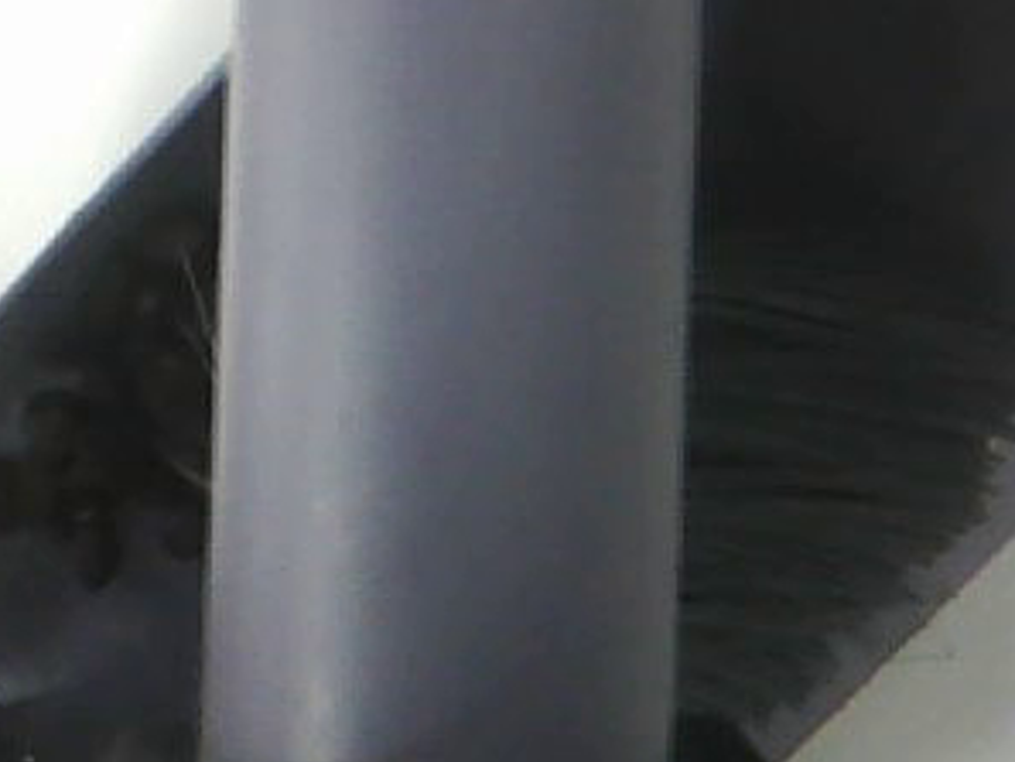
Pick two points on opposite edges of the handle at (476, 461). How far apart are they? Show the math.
True span ≈ 2.8 cm
Endpoints: (212, 451), (683, 470)
Apparent span = √((683 − 212)² + (470 − 451)²) = 471 px
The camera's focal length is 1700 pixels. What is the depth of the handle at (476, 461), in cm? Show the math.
Depth = focal length × true span / apparent span = 1700 × 2.8 / 471 = 10.1 cm
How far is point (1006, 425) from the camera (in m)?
0.182
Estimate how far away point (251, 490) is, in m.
0.100
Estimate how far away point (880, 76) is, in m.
0.190
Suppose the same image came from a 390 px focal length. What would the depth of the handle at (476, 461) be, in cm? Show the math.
Depth = focal length × true span / apparent span = 390 × 2.8 / 471 = 2.3 cm
